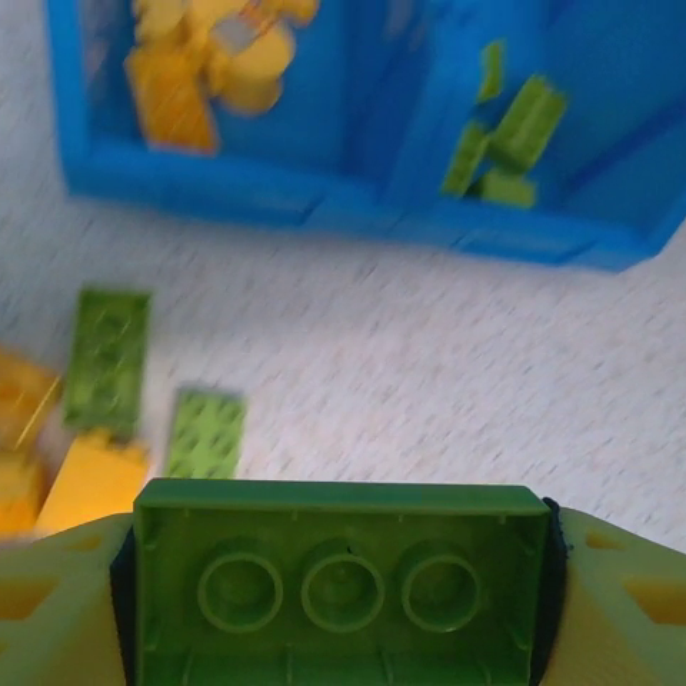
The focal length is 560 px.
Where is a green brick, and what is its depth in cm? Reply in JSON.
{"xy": [103, 393], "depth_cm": 23.9}
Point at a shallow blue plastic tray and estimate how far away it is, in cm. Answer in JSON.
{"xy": [350, 153], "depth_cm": 31.3}
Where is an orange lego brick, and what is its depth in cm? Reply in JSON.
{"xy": [7, 393], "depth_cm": 22.8}
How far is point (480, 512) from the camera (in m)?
0.083
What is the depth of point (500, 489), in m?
0.091
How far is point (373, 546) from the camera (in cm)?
8.6
